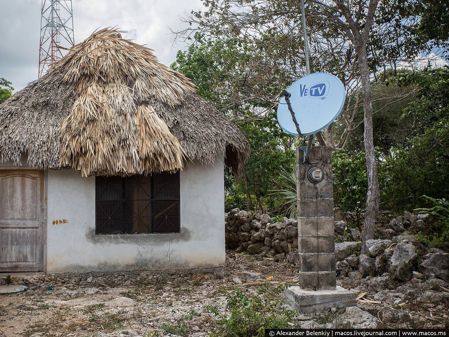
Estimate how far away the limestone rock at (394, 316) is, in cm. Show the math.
Edges: (380, 316), (411, 316)
Actual size ≈ 32.8 cm
Apparent size = 411 - 380 = 31 px
Focal length ≈ 390 px
Depth = focal length · actual size / apparent size = 390 · 32.8 / 31 = 412.6 cm
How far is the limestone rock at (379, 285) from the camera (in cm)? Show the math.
Edges: (369, 284), (391, 284)
Actual size ≈ 30.4 cm
Apparent size = 391 - 369 = 22 px
Depth = focal length · actual size / apparent size = 390 · 30.4 / 22 = 538.9 cm
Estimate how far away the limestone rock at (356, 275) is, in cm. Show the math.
Edges: (348, 276), (362, 274)
Actual size ≈ 23.0 cm
Apparent size = √((362 - 348)² + (276 - 274)²) = 14 px
Depth = focal length · actual size / apparent size = 390 · 23.0 / 14 = 640.7 cm
